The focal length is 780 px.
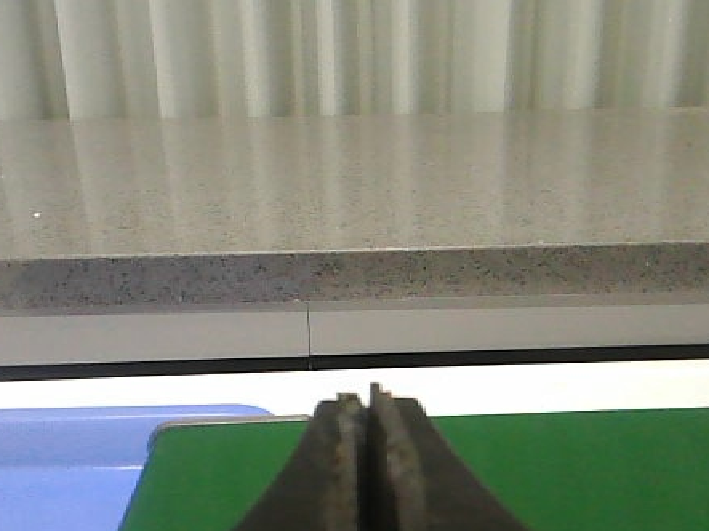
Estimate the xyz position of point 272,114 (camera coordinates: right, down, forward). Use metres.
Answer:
(-0.114, -0.212, 1.101)

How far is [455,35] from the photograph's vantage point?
3.461ft

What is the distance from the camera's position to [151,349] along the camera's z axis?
58.7cm

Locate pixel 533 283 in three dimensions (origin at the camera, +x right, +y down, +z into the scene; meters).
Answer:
(0.129, 0.013, 0.565)

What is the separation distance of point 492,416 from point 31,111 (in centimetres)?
94.6

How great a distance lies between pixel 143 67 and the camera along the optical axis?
3.599 ft

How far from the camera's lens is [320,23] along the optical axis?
1.053 m

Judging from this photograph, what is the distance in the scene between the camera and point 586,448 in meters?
0.362

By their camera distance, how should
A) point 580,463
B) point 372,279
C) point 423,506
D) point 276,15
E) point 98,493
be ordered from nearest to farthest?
point 423,506 < point 580,463 < point 98,493 < point 372,279 < point 276,15

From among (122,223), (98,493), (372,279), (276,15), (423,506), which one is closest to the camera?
(423,506)

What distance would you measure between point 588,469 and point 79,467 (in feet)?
0.965

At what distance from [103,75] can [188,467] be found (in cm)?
86.5

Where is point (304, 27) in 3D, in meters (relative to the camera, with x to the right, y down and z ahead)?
(-0.067, -0.324, 1.074)

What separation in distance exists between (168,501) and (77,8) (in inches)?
35.23

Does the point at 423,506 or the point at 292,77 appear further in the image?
the point at 292,77

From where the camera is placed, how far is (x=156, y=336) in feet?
1.910

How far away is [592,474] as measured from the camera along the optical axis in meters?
0.345

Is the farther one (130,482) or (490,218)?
(490,218)

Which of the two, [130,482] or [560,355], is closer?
[130,482]

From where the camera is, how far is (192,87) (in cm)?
109.4

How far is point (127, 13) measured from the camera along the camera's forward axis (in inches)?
42.28

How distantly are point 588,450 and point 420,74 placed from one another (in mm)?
787

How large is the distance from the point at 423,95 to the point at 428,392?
62.4cm
